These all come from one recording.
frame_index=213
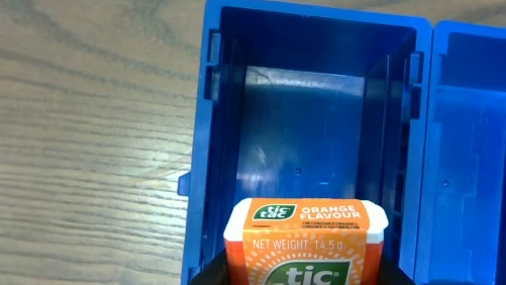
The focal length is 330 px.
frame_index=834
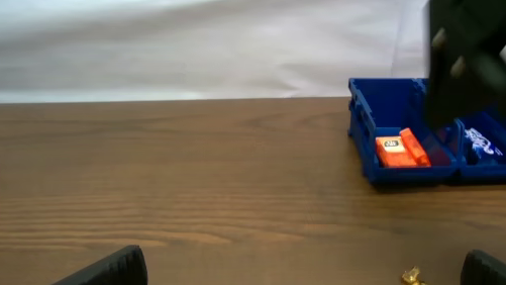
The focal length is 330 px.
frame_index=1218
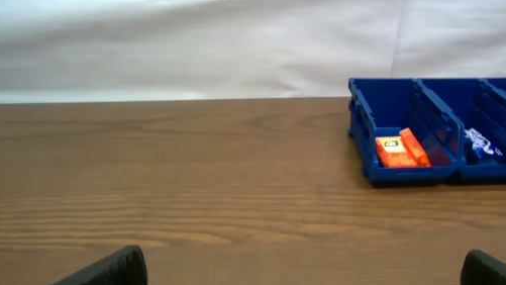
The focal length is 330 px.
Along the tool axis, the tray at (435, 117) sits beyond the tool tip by 31.4 cm.
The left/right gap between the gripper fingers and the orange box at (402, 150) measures 11.0 cm to the right.
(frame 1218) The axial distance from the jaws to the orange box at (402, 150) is 29.4 cm.
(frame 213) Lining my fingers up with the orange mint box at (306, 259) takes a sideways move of 0.3 cm to the right.
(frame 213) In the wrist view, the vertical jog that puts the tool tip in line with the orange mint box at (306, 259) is 1.9 cm up.
